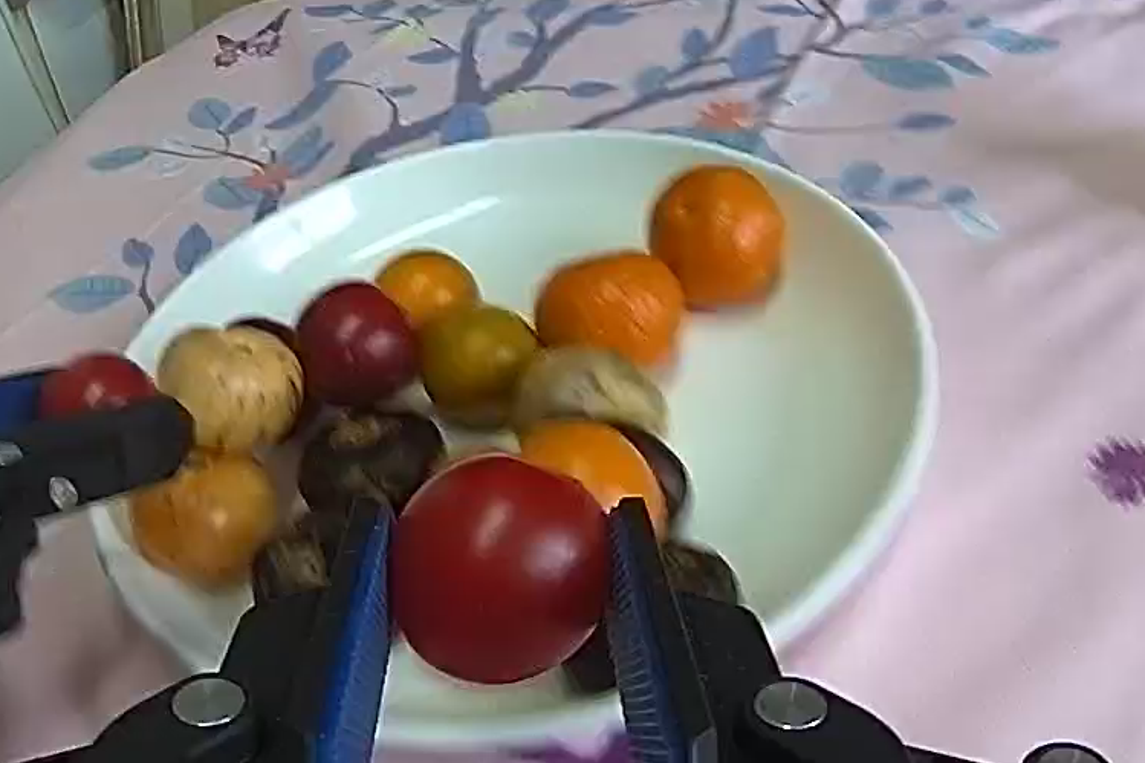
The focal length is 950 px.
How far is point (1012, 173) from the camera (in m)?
0.354
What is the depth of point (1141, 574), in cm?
20.4
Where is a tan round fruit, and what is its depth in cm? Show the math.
Pixel: (237, 381)
Endpoints: (229, 327), (229, 451)
Size in pixels = 451 - 327 = 124 px
Real size: about 3.5 cm
Depth = focal length * real size / size in pixels = 950 * 3.5 / 124 = 26.8 cm
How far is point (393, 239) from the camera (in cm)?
37.0
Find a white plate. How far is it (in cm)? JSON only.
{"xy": [798, 402], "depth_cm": 27.2}
